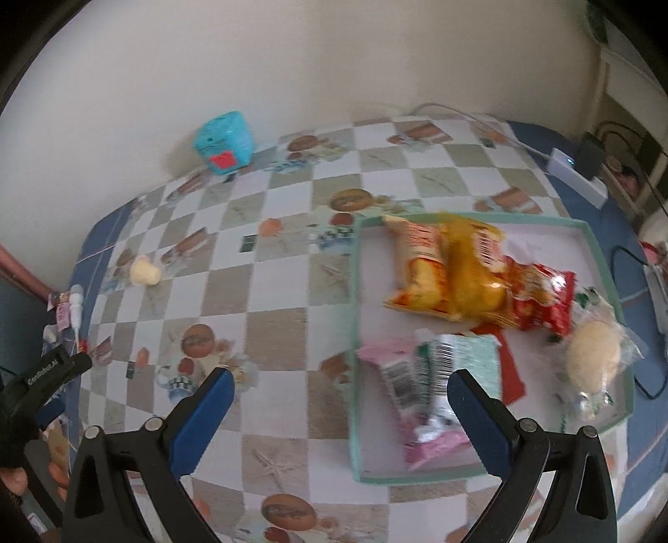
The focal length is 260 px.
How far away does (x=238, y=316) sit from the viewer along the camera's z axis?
25.7 centimetres

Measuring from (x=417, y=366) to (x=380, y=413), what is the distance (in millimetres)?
57

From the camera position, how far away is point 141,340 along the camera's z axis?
271 millimetres

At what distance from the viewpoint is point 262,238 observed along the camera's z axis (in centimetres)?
29.7

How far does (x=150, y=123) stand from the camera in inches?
12.38

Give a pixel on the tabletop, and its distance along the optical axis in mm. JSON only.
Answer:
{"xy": [271, 326], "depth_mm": 245}

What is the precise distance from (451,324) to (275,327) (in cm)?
16.4

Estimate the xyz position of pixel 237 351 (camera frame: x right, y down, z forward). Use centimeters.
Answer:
(-10.2, 5.7, 24.0)

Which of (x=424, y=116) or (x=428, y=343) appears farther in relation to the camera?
(x=424, y=116)

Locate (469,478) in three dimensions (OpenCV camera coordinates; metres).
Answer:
(0.109, 0.153, 0.152)

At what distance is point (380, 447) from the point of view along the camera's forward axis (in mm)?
180

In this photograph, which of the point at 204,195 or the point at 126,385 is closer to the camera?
the point at 126,385

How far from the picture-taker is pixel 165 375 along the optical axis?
24.2 centimetres

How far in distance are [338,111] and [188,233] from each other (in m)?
0.32

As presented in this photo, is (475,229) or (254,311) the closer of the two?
(475,229)

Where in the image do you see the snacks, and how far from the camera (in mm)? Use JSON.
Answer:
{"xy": [455, 275], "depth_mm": 191}

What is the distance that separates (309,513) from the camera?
162 mm

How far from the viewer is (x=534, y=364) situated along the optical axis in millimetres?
178

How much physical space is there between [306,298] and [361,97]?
355mm
